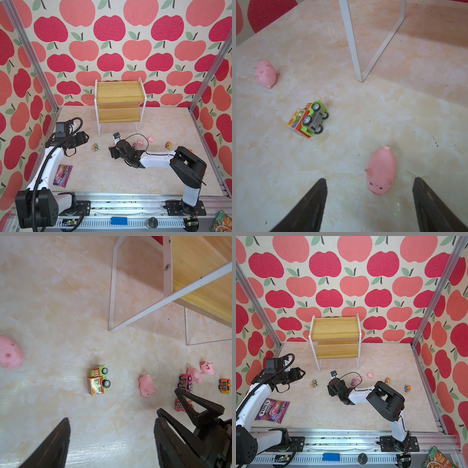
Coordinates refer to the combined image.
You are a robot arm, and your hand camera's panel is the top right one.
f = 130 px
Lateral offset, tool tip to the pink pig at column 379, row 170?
Roughly 12 millimetres to the right for the pink pig at column 379, row 170.
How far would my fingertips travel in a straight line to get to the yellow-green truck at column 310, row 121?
About 120 millimetres from the yellow-green truck at column 310, row 121.
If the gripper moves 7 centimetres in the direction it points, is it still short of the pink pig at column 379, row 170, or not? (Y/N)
N
